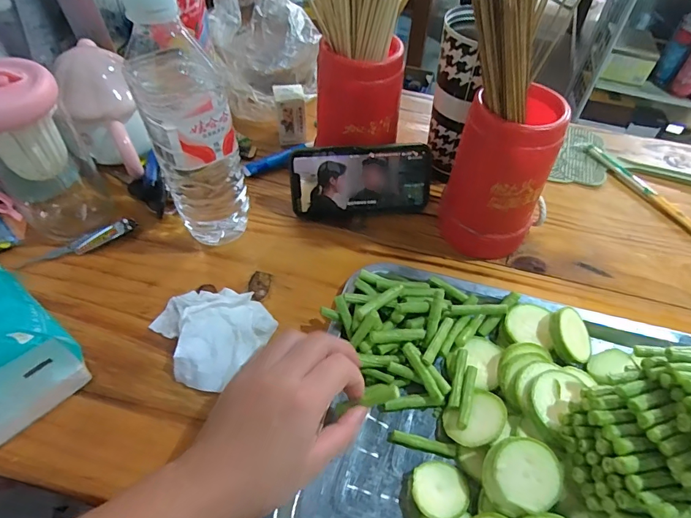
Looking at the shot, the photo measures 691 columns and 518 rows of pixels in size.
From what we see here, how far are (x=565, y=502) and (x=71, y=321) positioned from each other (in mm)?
411

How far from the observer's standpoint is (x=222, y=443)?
0.254 meters

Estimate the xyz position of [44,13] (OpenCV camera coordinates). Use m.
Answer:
(-0.367, -0.301, 0.549)

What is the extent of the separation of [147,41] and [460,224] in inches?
11.51

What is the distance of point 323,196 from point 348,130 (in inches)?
2.85

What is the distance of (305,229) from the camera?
46.0cm

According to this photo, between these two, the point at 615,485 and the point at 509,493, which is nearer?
the point at 615,485

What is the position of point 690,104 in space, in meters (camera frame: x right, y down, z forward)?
(1.059, -0.474, 1.235)

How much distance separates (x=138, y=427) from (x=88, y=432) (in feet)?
0.125

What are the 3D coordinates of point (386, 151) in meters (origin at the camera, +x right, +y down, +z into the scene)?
(0.044, -0.110, 0.436)

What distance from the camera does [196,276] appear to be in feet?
1.402

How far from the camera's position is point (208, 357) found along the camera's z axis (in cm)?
34.8

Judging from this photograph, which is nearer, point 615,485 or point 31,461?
point 615,485

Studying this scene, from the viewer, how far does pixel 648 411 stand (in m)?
0.248

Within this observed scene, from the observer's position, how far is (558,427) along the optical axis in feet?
0.949

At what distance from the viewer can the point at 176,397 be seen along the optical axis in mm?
342

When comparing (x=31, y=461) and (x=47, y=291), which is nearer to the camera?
(x=31, y=461)

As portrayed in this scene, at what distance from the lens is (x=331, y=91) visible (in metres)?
0.412

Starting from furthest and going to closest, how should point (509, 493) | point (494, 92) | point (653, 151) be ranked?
point (653, 151) > point (494, 92) > point (509, 493)

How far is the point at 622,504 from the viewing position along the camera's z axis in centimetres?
23.8

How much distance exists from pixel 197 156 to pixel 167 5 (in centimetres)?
10.5

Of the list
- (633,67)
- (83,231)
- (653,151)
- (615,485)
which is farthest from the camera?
(633,67)

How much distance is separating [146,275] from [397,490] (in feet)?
0.985
